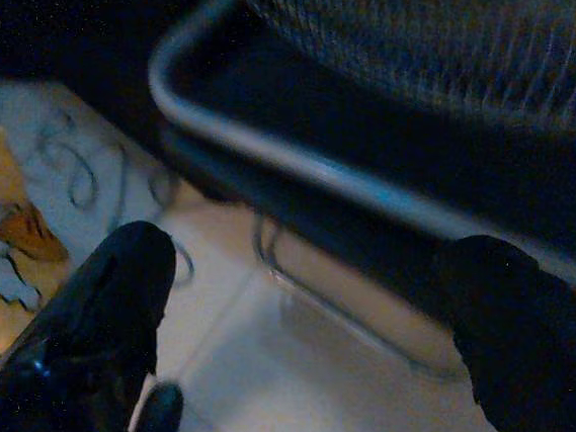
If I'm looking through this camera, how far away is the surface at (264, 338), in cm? roughly 68.0 cm
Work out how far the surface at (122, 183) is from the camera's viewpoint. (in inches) roughly 33.0 in
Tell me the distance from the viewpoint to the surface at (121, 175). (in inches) roughly 33.3 in
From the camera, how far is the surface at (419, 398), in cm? roughly 61.2 cm
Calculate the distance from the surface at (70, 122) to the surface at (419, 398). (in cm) roughly 90.0 cm
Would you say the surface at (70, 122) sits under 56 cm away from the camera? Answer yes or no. no
